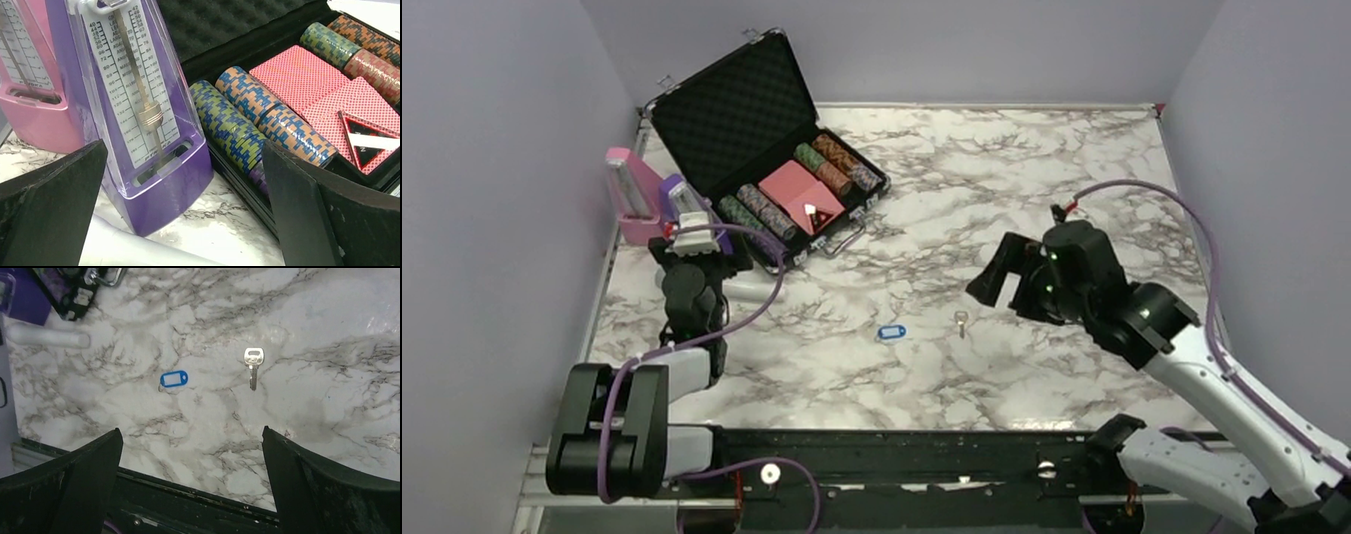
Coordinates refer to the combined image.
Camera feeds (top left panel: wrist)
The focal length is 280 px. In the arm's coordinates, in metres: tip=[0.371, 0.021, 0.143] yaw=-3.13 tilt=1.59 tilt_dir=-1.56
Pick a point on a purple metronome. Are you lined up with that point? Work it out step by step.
Purple metronome: pixel (129, 104)
Where the gripper would land if it went straight down: (186, 228)
Gap right in the picture ≈ -0.033 m
Gap up in the picture ≈ 0.030 m
Picture right, in the arm's axes = (cos(yaw), sin(yaw)) = (cos(-3.13), sin(-3.13)) = (-1.000, -0.012)
Picture up, in the arm's axes = (-sin(yaw), cos(yaw)) = (0.012, -1.000)
Move = gap right * picture right + gap up * picture up = -0.033 * (-1.000, -0.012) + 0.030 * (0.012, -1.000) = (0.033, -0.030) m
New position = tip + move = (0.371, 0.021) + (0.033, -0.030) = (0.404, -0.009) m
Distance to move = sqrt(0.033^2 + (-0.030)^2) = 0.045 m
Lined up (within 0.02 m)? 0.045 >= 0.02, so no
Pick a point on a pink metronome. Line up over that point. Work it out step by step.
Pink metronome: pixel (10, 48)
Where the gripper would land if it went straight down: (186, 228)
Gap right in the picture ≈ -0.143 m
Gap up in the picture ≈ 0.102 m
Picture right, in the arm's axes = (cos(yaw), sin(yaw)) = (cos(-3.13), sin(-3.13)) = (-1.000, -0.012)
Picture up, in the arm's axes = (-sin(yaw), cos(yaw)) = (0.012, -1.000)
Move = gap right * picture right + gap up * picture up = -0.143 * (-1.000, -0.012) + 0.102 * (0.012, -1.000) = (0.144, -0.100) m
New position = tip + move = (0.371, 0.021) + (0.144, -0.100) = (0.515, -0.079) m
Distance to move = sqrt(0.144^2 + (-0.100)^2) = 0.175 m
Lined up to begin with (within 0.02 m)? 0.175 >= 0.02, so no
